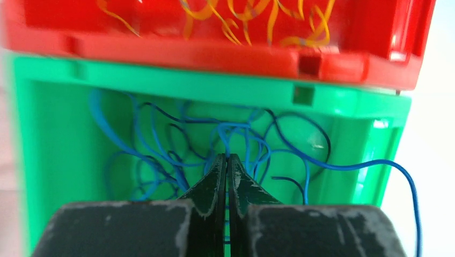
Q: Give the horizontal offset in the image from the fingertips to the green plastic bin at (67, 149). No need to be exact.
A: left: 3 in
